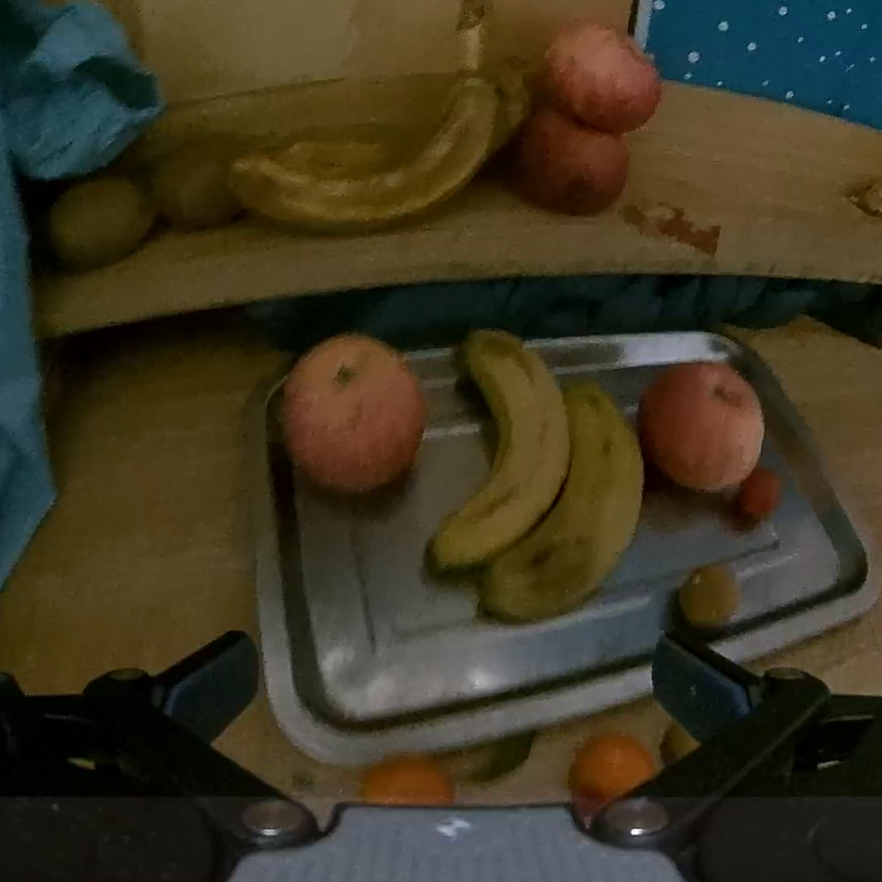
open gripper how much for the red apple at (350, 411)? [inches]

That'd be about 2.4 inches.

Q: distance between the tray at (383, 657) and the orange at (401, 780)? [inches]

I'd say 2.5 inches.

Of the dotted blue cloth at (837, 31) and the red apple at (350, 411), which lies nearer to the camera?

The nearer one is the red apple.

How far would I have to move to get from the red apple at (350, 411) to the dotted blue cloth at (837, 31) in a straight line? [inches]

Around 17.4 inches.

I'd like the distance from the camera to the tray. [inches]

Roughly 9.9 inches from the viewpoint.

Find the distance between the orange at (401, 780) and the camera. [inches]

That's 7.8 inches.

